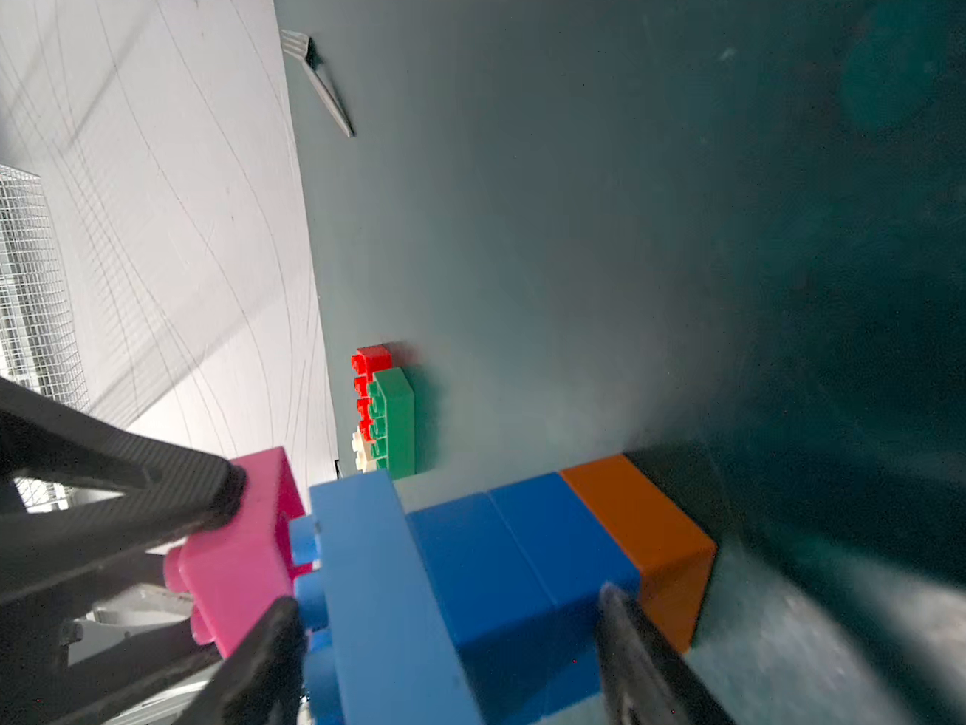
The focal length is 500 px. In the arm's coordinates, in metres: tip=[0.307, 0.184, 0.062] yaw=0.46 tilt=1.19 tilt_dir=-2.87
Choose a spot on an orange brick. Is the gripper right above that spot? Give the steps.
Orange brick: at (650, 528)
Spot straight below the gripper: (662, 553)
Error right in the image ≈ 0.005 m (measured parallel to the ground, though from here the point appears left of the landing spot)
Error up in the image ≈ 0.012 m
Image right, in the arm's axes = (cos(yaw), sin(yaw)) = (cos(0.46), sin(0.46)) = (0.896, 0.444)
Image up, in the arm's axes = (-sin(yaw), cos(yaw)) = (-0.444, 0.896)
Move = error right × image right + error up × image up = 0.005 × (0.896, 0.444) + 0.012 × (-0.444, 0.896) = (-0.001, 0.013) m
Goal = tip + move = (0.307, 0.184) + (-0.001, 0.013) = (0.306, 0.197) m
Length of the move = √((-0.001)² + 0.013²) = 0.013 m
Lined up (within 0.02 m)? 0.013 < 0.02, so yes
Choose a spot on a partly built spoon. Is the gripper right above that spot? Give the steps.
Partly built spoon: at (493, 582)
Spot straight below the gripper: (662, 553)
Error right in the image ≈ 0.004 m
Error up in the image ≈ 0.010 m (measured parallel to the ground, though from here the point appears below the landing spot)
Image right, in the arm's axes = (cos(yaw), sin(yaw)) = (cos(0.46), sin(0.46)) = (0.896, 0.444)
Image up, in the arm's axes = (-sin(yaw), cos(yaw)) = (-0.444, 0.896)
Move = error right × image right + error up × image up = 0.004 × (0.896, 0.444) + 0.010 × (-0.444, 0.896) = (-0.001, 0.011) m
Goal = tip + move = (0.307, 0.184) + (-0.001, 0.011) = (0.306, 0.195) m
Length of the move = √((-0.001)² + 0.011²) = 0.011 m
Lined up (within 0.02 m)? 0.011 < 0.02, so yes
